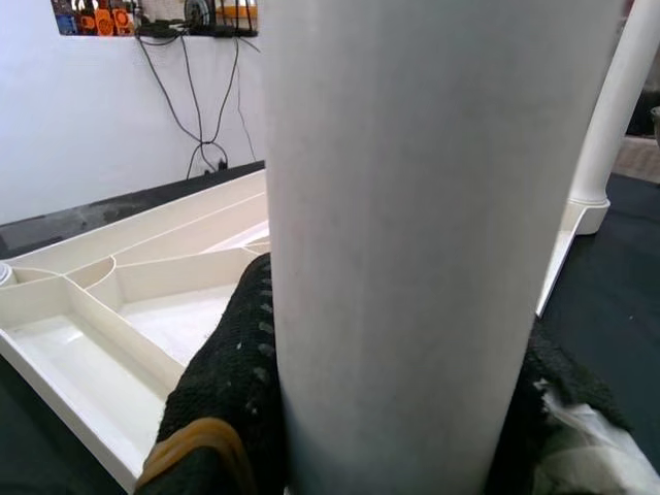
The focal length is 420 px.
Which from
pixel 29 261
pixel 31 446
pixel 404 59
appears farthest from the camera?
pixel 29 261

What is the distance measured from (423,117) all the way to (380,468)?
0.046m

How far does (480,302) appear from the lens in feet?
0.174

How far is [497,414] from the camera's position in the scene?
57 millimetres

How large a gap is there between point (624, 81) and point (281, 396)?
526 mm

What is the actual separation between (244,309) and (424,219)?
0.109 feet

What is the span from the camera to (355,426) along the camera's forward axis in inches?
2.15

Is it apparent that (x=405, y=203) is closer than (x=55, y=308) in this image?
Yes

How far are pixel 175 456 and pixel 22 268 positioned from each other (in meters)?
0.270

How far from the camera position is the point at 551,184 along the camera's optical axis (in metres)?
0.052

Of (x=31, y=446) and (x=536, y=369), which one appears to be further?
(x=31, y=446)

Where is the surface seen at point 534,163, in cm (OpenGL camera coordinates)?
(2.5, 1.0, -5.0)

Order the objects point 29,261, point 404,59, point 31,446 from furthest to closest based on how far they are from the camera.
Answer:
1. point 29,261
2. point 31,446
3. point 404,59

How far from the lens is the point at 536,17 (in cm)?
4.2

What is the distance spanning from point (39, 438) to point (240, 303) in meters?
0.186

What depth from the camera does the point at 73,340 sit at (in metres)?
0.237

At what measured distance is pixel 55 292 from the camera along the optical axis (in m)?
0.252

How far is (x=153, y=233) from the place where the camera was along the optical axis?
325 millimetres

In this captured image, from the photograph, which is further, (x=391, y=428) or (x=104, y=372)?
(x=104, y=372)

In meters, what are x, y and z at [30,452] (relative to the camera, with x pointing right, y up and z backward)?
(-0.132, -0.092, -0.185)

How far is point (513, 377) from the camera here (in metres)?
0.057

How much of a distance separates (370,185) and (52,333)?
0.852ft

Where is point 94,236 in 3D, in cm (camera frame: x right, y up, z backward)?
(-16.5, 0.5, -29.3)
